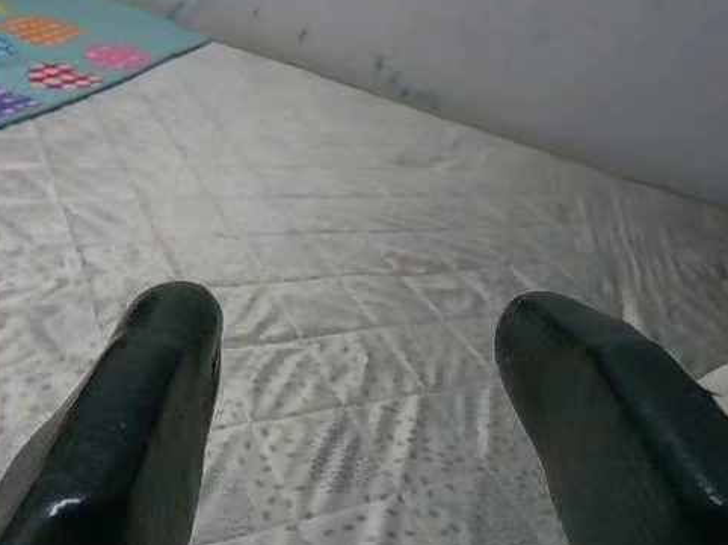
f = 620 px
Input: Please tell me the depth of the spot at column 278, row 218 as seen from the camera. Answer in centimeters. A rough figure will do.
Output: 84cm
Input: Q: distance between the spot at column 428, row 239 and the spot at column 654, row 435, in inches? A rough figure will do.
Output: 33in
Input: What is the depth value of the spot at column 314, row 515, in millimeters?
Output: 486mm
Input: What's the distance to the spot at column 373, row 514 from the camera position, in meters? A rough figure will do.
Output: 0.50m
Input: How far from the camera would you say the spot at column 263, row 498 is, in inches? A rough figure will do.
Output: 19in
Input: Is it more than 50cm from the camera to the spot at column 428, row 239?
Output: yes
